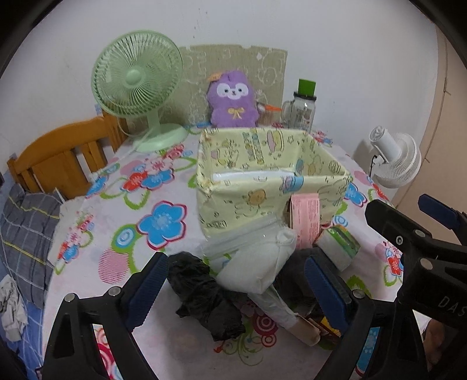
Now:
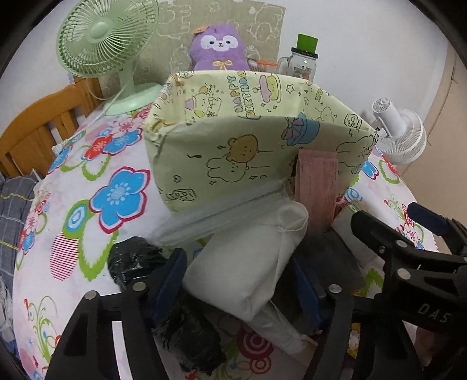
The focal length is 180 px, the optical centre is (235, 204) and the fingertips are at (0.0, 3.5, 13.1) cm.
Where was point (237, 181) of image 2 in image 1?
[252, 216]
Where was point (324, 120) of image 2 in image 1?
[314, 167]
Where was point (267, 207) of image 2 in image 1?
[271, 232]
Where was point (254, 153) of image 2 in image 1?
[263, 199]
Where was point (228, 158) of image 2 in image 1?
[248, 202]
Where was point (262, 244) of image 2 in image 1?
[267, 253]
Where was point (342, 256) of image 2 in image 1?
[325, 265]
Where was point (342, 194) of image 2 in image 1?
[329, 221]
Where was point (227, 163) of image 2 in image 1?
[247, 205]
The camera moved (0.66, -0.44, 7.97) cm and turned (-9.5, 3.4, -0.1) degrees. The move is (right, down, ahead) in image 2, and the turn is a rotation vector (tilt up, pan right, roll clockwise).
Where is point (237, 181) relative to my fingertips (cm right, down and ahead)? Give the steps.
Match in image 1: (252, 216)
Lens distortion: small
Without the rotation = (252, 216) rotated by (9.5, -3.4, 0.1) degrees = (241, 186)
Parallax in y = 186 − 181 = 5 px, too small to triangulate
Depth ≈ 13.6 cm
Right of the camera = (x − centre x) × depth / focal length = (237 − 235) × 13.6 / 180 = 0.2 cm
Down from the camera = (y − centre y) × depth / focal length = (181 − 204) × 13.6 / 180 = -1.7 cm
Offset = (right, down, depth) − fingertips = (0.2, -1.7, 13.6) − (0.0, 3.5, 13.1) = (0.2, -5.2, 0.5) cm
Is that point where the fingertips would close? no
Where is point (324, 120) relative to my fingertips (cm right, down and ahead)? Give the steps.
Match in image 1: (314, 167)
Lens distortion: too large to triangulate
Depth ≈ 18.8 cm
Right of the camera ≈ 11.1 cm
Down from the camera ≈ -10.5 cm
Offset = (right, down, depth) − fingertips = (11.1, -10.5, 18.8) − (0.0, 3.5, 13.1) = (11.1, -14.0, 5.7) cm
Is that point where the fingertips would close? no
